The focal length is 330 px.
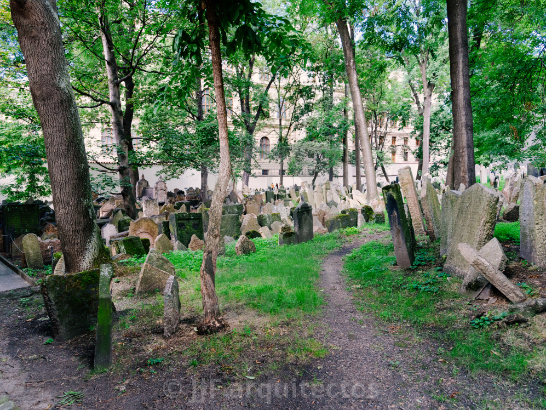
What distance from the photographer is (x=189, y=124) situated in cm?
1401

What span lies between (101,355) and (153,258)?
214cm

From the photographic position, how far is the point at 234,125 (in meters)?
19.5

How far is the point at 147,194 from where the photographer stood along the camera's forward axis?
17693 mm

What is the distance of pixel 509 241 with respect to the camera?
5.27 m

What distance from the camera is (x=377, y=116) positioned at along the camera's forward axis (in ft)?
114

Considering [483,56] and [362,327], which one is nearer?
[362,327]

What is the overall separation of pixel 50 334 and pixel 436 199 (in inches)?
259

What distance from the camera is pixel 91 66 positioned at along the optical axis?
12528mm

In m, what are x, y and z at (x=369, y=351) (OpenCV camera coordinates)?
(0.93, 1.41, 3.15)

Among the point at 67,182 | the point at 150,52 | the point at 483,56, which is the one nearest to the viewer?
the point at 67,182

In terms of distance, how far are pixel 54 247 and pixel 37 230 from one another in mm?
2011

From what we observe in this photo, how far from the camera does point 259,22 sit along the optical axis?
3.81m

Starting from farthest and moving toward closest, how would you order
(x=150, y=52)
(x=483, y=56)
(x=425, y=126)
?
1. (x=425, y=126)
2. (x=150, y=52)
3. (x=483, y=56)

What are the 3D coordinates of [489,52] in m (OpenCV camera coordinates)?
(6.16, -4.32, 9.31)

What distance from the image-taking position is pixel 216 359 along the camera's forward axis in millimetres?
2999

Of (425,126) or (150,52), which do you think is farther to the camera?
(425,126)

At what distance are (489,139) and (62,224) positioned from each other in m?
14.9

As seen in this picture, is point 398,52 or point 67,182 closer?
point 67,182

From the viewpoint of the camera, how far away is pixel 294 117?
83.6ft

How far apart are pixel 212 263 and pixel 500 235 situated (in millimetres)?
5007

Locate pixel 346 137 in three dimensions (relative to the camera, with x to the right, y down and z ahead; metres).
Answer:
(5.03, -4.61, 22.44)

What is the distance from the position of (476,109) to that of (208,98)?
19.7 meters
